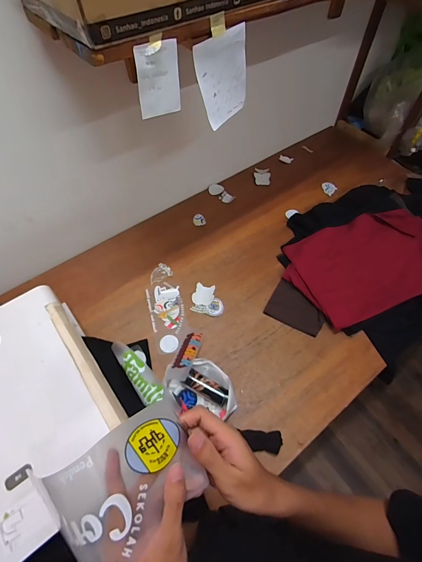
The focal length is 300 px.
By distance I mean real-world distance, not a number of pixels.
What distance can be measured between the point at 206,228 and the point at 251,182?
314 mm

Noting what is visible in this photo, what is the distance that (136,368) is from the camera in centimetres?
77.3

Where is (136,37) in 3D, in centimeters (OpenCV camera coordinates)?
(-10.9, -36.1, 44.0)

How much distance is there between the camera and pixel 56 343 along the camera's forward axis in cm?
69.6

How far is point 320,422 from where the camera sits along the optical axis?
2.565 feet

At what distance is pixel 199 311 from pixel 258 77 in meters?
0.960

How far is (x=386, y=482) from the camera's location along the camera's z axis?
4.499 ft

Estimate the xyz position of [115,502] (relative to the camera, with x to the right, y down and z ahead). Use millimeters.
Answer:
(-84, 194, 261)

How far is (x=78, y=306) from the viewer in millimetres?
936

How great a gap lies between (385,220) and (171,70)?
897 millimetres

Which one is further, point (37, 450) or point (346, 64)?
point (346, 64)

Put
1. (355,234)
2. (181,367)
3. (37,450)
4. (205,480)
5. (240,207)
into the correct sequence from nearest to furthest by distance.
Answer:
1. (205,480)
2. (37,450)
3. (181,367)
4. (355,234)
5. (240,207)

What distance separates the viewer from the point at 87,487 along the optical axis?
0.260 meters

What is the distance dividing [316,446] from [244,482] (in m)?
1.347

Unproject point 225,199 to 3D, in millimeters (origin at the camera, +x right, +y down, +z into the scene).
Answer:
(58, -327, 1190)

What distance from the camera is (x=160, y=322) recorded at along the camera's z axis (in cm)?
91.7

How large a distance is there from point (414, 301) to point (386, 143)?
75.9cm

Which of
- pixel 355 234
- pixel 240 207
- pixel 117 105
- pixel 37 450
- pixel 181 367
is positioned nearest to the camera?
pixel 37 450

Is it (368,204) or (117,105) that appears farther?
(368,204)

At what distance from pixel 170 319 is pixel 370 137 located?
3.970ft

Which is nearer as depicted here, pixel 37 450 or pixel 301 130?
pixel 37 450

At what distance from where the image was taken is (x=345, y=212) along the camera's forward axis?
1.150 meters

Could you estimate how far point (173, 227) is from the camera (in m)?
1.113
